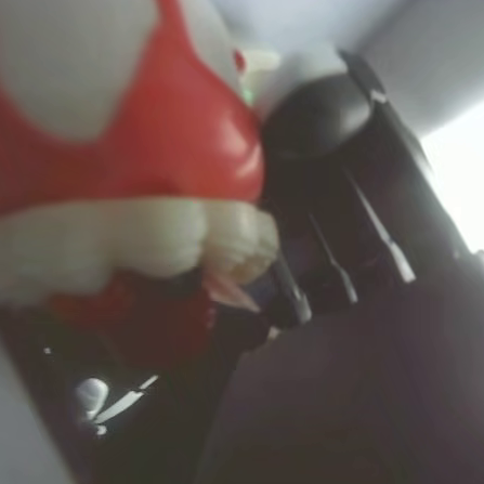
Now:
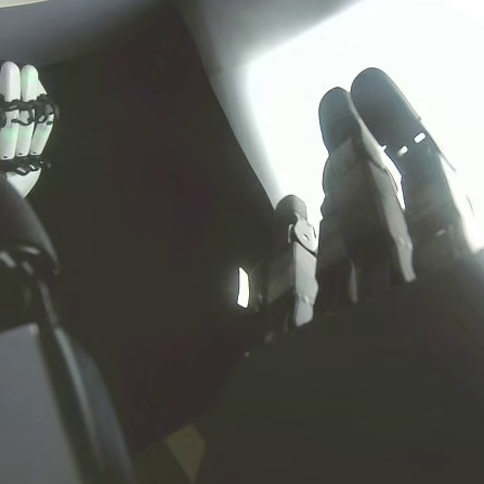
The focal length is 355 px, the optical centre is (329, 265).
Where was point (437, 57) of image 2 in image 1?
out of view
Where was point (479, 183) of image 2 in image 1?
out of view
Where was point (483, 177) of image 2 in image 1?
out of view
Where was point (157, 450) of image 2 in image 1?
out of view
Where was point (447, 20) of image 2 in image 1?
out of view
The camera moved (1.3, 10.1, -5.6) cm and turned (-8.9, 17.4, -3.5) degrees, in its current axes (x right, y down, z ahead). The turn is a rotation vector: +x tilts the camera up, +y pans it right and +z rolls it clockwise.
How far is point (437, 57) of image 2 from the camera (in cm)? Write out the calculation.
Same point in image 1: out of view, so can't triangulate
Depth by eye ≈ 38.8 cm
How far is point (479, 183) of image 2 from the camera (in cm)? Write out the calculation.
Same point in image 1: out of view, so can't triangulate
Depth by eye ≈ 42.9 cm
